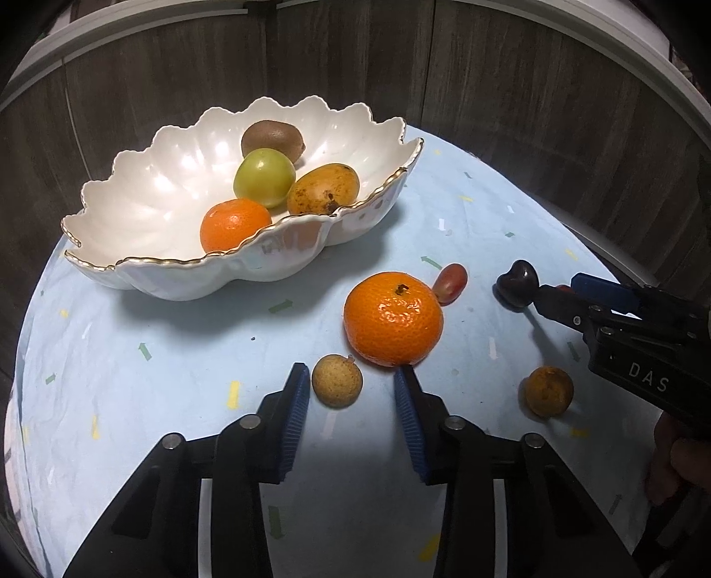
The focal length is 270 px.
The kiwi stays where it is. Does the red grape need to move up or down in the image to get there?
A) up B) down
A)
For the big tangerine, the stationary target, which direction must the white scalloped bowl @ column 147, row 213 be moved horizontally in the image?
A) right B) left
A)
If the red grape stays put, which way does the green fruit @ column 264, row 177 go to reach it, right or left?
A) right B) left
A)
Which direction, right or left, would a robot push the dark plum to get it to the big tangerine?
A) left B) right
A)
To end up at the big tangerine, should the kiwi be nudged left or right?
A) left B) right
B)
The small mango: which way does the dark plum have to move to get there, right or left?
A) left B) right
A)
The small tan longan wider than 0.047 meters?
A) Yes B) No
B)
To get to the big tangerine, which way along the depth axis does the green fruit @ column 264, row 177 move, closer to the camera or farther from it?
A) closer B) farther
A)
